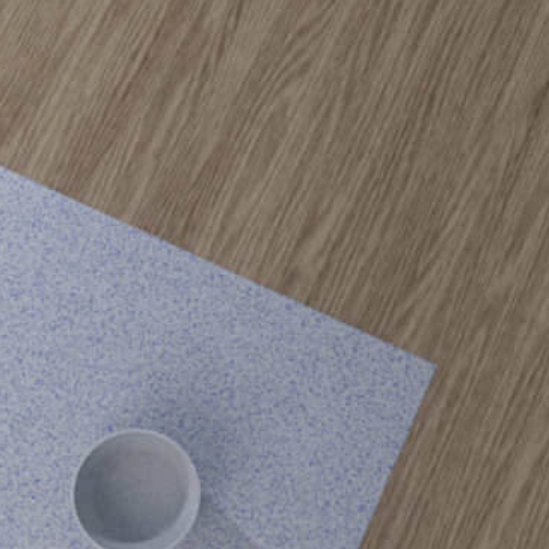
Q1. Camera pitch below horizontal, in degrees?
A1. 76

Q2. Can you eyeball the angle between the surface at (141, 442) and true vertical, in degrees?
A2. 13

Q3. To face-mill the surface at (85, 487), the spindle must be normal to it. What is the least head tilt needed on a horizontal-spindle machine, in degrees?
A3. 13

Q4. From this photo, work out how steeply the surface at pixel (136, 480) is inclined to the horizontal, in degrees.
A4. 0

